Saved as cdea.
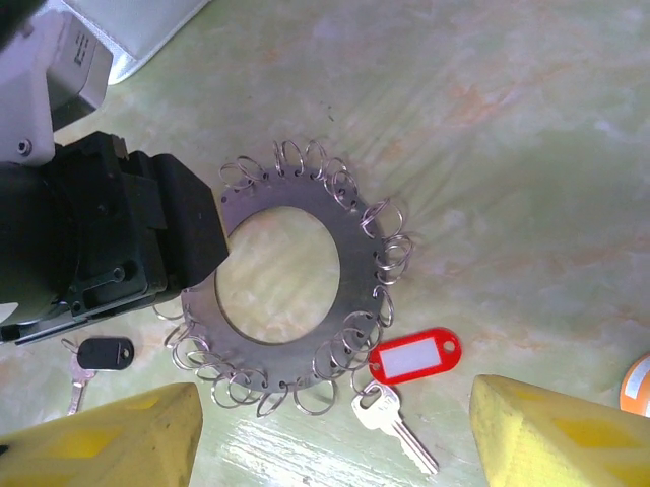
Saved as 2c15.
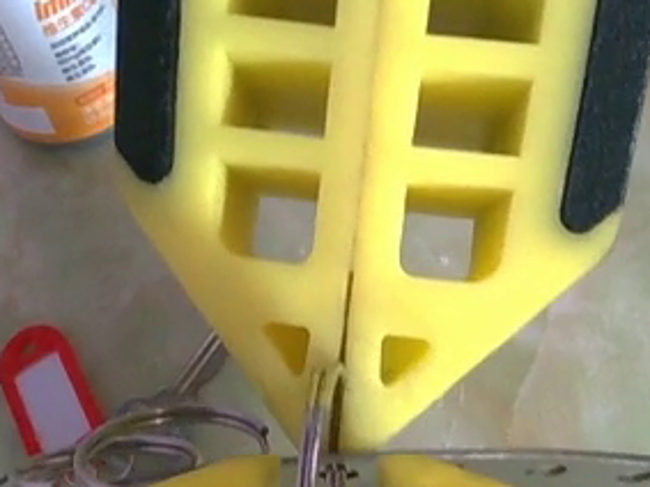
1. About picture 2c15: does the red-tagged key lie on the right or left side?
left
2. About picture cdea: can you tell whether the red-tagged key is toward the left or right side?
right
